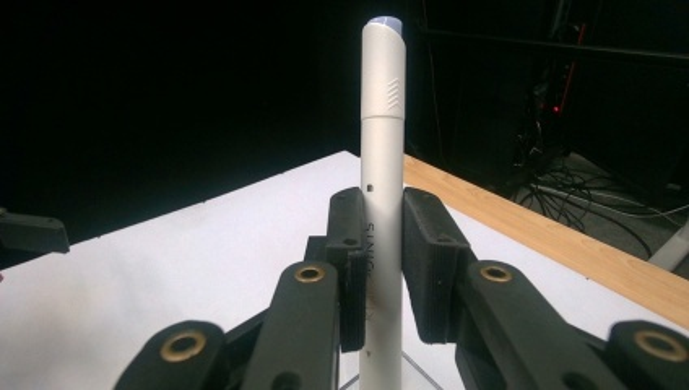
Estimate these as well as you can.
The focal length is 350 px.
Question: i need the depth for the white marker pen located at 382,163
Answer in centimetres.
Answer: 8.3 cm

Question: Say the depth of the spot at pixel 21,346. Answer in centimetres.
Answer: 30.1 cm

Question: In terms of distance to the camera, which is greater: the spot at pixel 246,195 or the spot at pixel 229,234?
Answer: the spot at pixel 246,195

